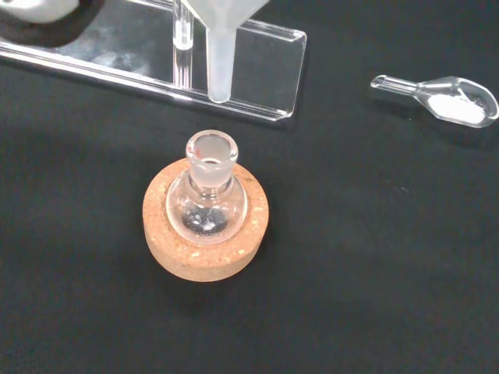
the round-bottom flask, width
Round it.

Probably around 5 cm.

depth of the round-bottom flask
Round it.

Estimated at 27 cm.

